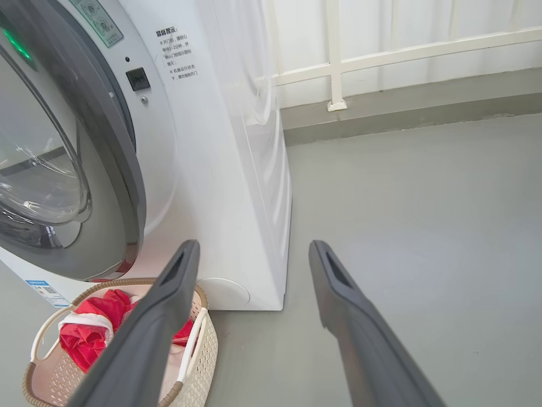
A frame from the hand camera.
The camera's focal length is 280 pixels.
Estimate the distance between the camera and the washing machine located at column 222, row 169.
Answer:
Approx. 36.9 cm
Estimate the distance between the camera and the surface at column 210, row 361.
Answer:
Approx. 46.1 cm
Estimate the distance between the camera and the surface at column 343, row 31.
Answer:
Approx. 122.5 cm
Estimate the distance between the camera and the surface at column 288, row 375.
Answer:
Approx. 48.6 cm
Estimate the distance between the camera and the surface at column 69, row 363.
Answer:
Approx. 46.2 cm
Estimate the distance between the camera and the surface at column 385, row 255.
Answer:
Approx. 67.7 cm
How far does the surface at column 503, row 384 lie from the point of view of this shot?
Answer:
Approx. 42.9 cm
